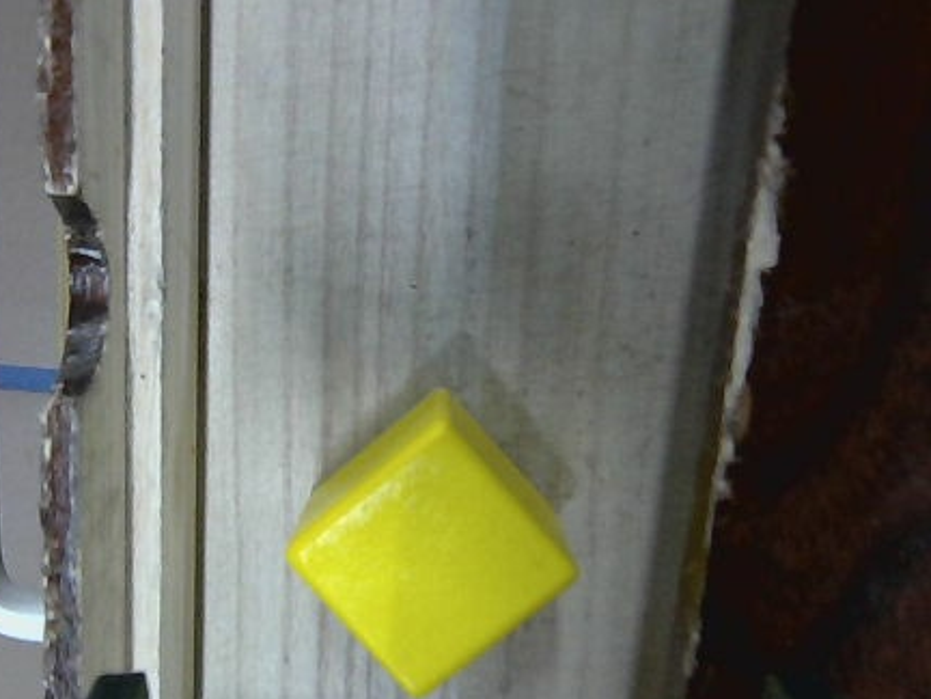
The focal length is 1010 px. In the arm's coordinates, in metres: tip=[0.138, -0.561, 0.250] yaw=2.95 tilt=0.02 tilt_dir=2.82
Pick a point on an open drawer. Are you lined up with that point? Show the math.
Open drawer: pixel (307, 117)
Where the gripper would land: (417, 486)
Gap right in the picture ≈ -0.025 m
Gap up in the picture ≈ 0.082 m
Picture right, in the arm's axes = (cos(yaw), sin(yaw)) = (cos(2.95), sin(2.95)) = (-0.982, 0.190)
Picture up, in the arm's axes = (-sin(yaw), cos(yaw)) = (-0.190, -0.982)
Move = gap right × picture right + gap up × picture up = -0.025 × (-0.982, 0.190) + 0.082 × (-0.190, -0.982) = (0.009, -0.085) m
New position = tip + move = (0.138, -0.561) + (0.009, -0.085) = (0.147, -0.646) m
Distance to move = √(0.009² + (-0.085)²) = 0.085 m
Lined up (within 0.02 m)? 0.085 ≥ 0.02, so no
